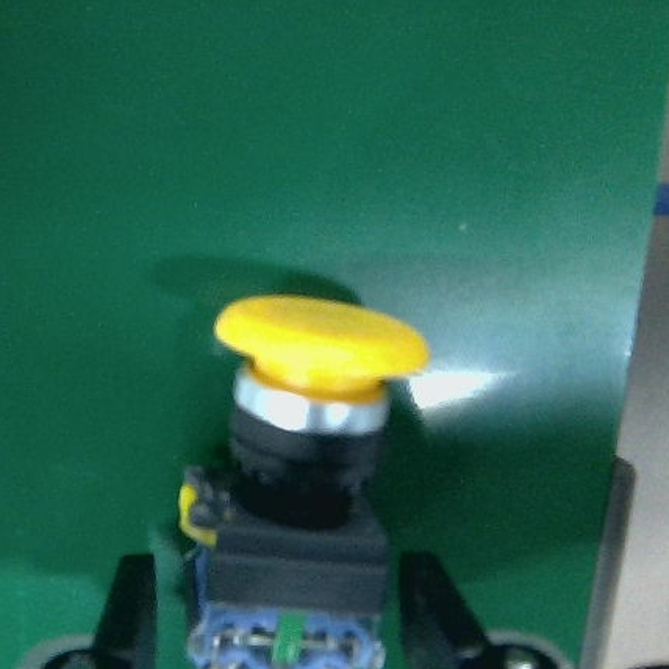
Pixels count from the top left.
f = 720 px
### What's the vertical misalignment between the gripper heading and the yellow-capped button at (x=314, y=347), seen in the wrist cam?
A. up: 57 mm
B. down: 57 mm
A. up: 57 mm

### L/R offset to the yellow-capped button at (x=314, y=347) from the tips?
Right: 3 mm

